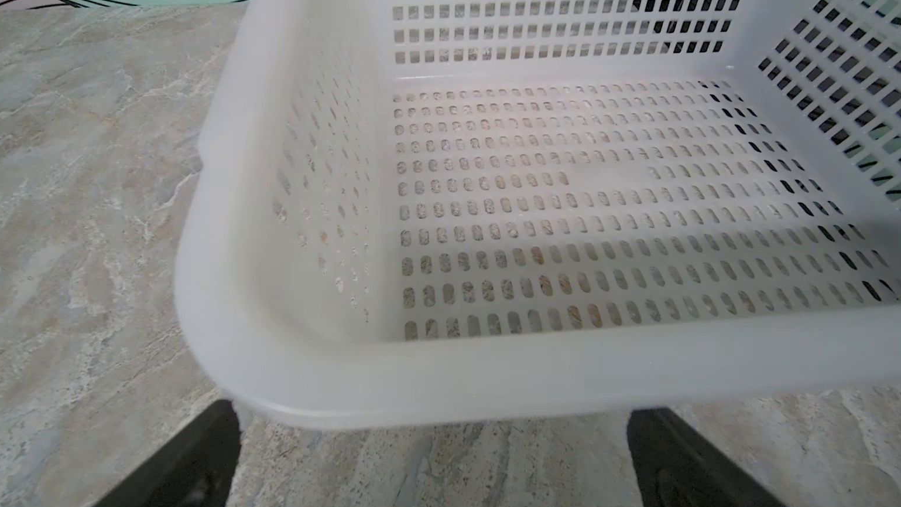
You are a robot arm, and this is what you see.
Say the move that gets the fingers lined up with the rigid perforated white basket located at [523, 378]. Write numbers in words.
Right: one inch, then up: one inch

